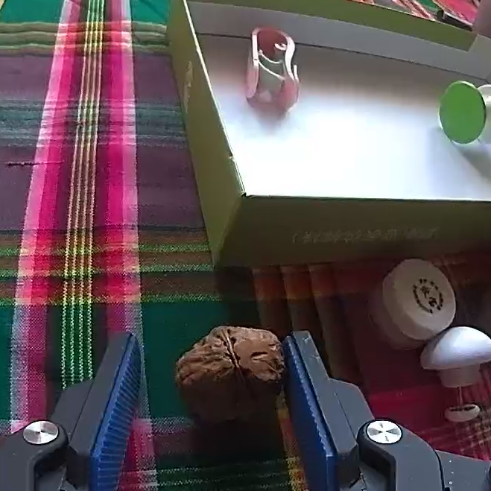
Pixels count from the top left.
- Looking at the picture, what's the actual width of the walnut located at [232, 375]?
- 1.1 in
- Any idea how far the pink clip located at [273, 79] is from the walnut located at [232, 375]?
- 5.5 in
